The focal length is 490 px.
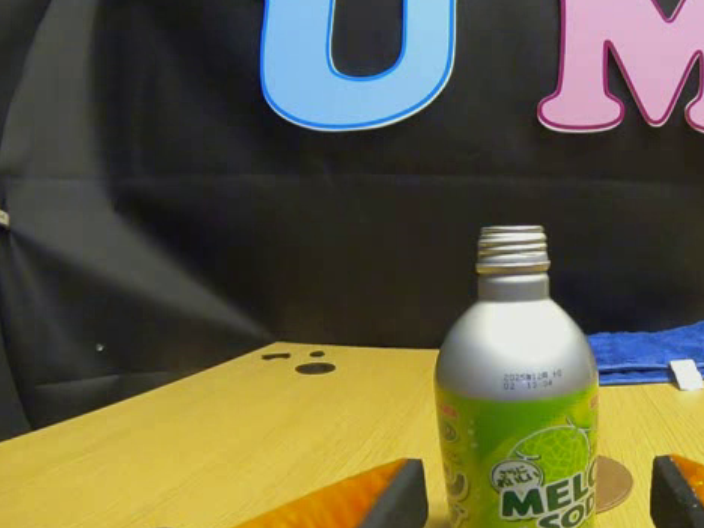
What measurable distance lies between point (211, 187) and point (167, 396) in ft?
1.030

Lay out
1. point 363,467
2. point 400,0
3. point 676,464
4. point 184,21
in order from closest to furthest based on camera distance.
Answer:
point 676,464, point 363,467, point 400,0, point 184,21

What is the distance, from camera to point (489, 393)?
0.134m

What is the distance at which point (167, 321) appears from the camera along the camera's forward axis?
28.42 inches

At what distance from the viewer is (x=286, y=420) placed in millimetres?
428

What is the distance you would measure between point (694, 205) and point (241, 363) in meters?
0.625

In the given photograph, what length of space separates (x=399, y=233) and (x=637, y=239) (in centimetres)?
29.1

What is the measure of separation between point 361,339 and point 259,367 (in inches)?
5.75

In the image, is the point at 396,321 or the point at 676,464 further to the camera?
the point at 396,321

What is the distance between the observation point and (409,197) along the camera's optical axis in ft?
1.894

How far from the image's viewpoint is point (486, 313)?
0.470 feet

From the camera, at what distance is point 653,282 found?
1.679ft

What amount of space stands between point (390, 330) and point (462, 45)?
0.409 meters

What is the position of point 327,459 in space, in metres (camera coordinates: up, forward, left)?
(-0.161, 0.340, 0.030)

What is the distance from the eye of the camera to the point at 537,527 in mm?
134

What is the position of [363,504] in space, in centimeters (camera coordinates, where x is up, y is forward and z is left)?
(-7.4, 12.1, 0.3)

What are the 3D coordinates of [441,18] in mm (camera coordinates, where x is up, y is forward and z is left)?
(324, 502, -80)

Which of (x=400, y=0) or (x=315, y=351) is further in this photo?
(x=315, y=351)

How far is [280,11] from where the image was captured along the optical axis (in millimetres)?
561

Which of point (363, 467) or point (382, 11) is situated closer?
point (363, 467)

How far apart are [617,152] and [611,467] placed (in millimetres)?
407

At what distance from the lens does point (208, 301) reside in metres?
0.699

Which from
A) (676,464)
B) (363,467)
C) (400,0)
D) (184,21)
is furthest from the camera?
(184,21)
